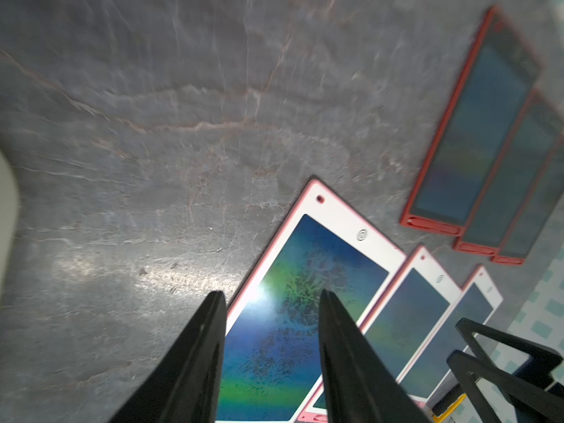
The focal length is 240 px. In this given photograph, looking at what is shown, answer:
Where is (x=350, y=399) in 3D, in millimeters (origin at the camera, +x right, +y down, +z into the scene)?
(19, 49, 68)

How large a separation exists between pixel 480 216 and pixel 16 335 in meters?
0.514

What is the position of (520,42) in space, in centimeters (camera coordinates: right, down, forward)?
(28.6, -19.2, 30.0)

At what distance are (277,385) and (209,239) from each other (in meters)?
0.182

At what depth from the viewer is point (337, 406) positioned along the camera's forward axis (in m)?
0.081

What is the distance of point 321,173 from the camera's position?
0.713 feet

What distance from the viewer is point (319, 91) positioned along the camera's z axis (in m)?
0.195

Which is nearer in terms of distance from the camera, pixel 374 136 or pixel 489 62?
pixel 374 136

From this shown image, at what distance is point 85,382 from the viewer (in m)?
0.167

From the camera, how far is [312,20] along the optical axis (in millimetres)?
177

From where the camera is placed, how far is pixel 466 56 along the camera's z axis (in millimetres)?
265

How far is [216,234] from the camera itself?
0.610 ft

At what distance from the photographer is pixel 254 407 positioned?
0.832 feet

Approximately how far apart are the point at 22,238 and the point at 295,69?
0.682 feet

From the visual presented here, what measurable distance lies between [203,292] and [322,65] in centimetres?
19.9

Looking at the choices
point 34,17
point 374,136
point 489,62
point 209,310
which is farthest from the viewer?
point 489,62

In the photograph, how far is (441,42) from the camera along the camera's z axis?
0.799 ft

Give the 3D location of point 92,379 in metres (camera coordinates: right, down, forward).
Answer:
(-0.142, 0.118, 0.169)

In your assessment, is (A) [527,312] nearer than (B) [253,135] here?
No

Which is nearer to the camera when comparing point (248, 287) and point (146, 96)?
point (146, 96)

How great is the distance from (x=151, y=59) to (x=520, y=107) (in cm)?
44.9

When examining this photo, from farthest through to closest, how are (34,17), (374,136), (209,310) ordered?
(374,136), (34,17), (209,310)

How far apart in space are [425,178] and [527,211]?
0.298m
